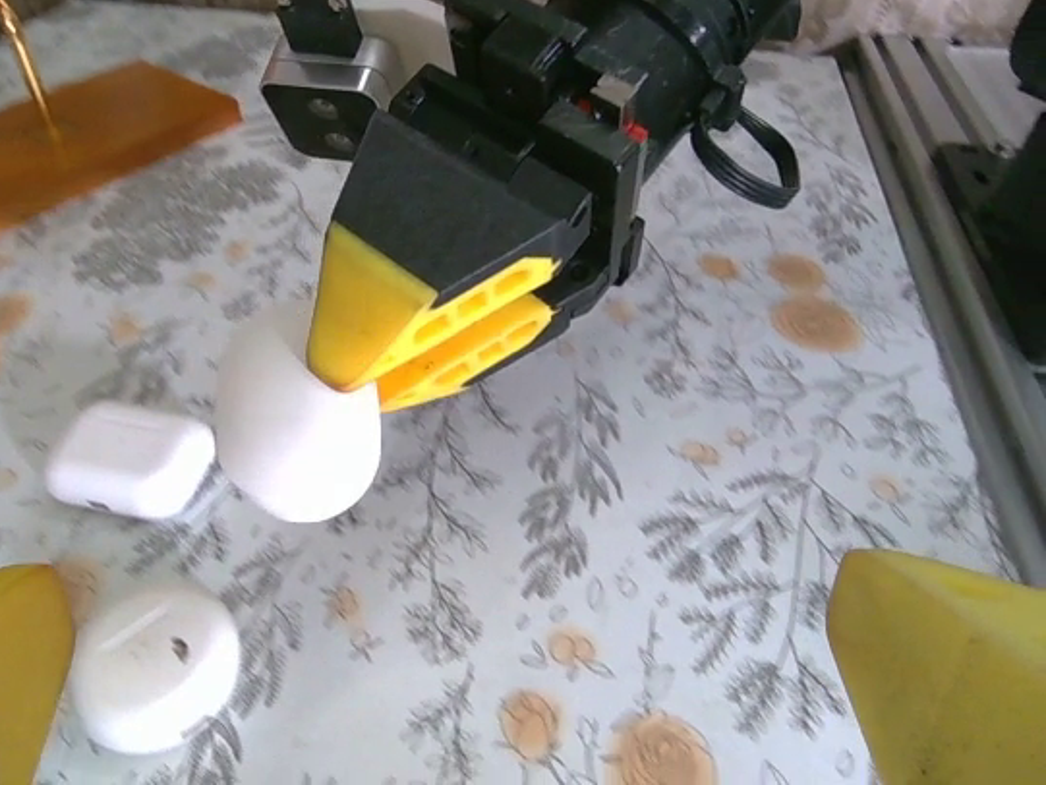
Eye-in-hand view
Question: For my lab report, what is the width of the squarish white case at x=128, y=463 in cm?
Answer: 5.6

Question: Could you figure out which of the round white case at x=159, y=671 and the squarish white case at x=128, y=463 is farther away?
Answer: squarish white case

